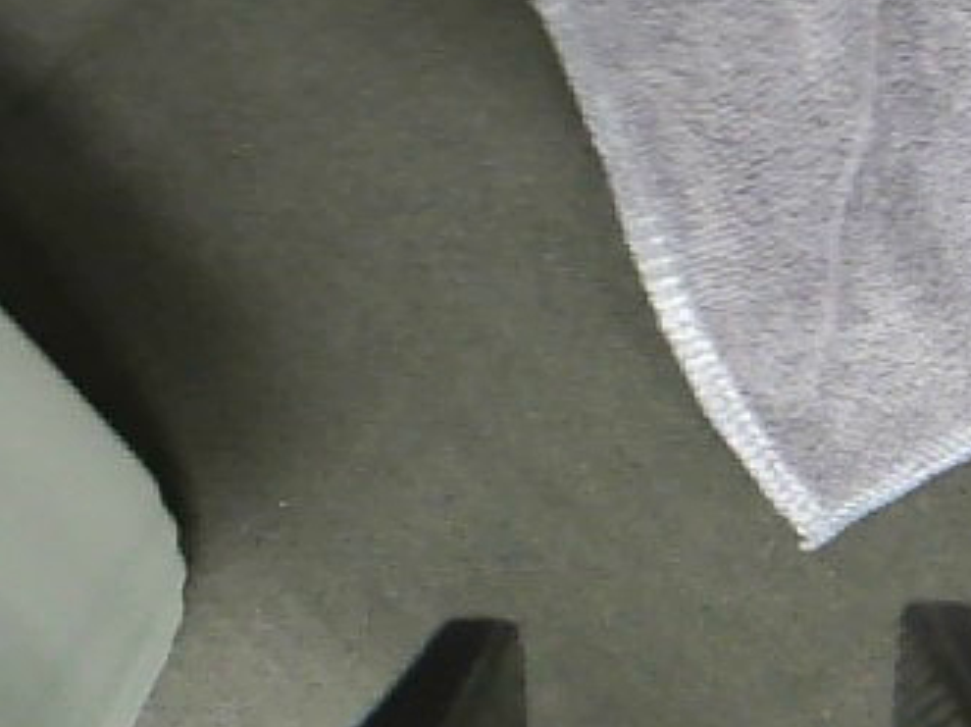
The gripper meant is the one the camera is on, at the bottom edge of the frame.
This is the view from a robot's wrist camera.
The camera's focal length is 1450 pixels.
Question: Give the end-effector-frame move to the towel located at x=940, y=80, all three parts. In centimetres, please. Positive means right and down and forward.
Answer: [4.1, -2.8, 13.2]

